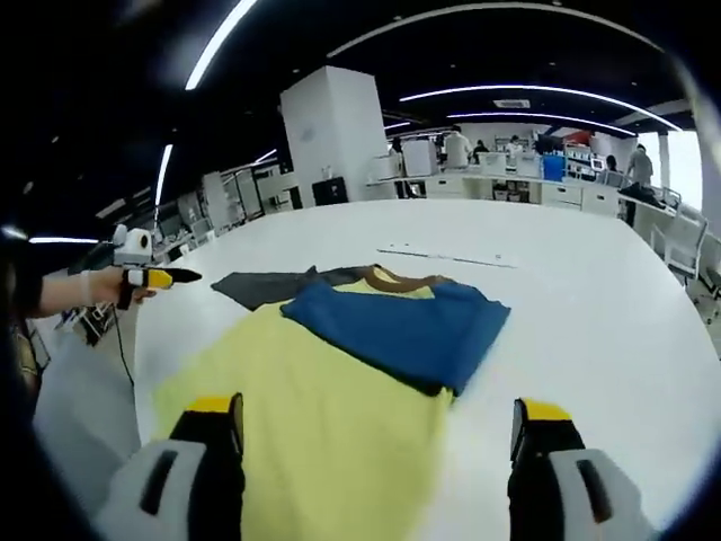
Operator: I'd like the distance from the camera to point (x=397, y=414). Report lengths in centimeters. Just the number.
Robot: 17.6
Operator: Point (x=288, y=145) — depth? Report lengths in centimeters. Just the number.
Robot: 278.6
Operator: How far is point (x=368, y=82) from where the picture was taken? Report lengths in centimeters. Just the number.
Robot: 242.0
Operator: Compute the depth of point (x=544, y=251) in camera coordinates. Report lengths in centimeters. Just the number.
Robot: 38.6
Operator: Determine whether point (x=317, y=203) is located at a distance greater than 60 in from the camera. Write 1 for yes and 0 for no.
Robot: 1
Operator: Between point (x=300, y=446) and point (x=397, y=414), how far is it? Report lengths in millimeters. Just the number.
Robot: 86
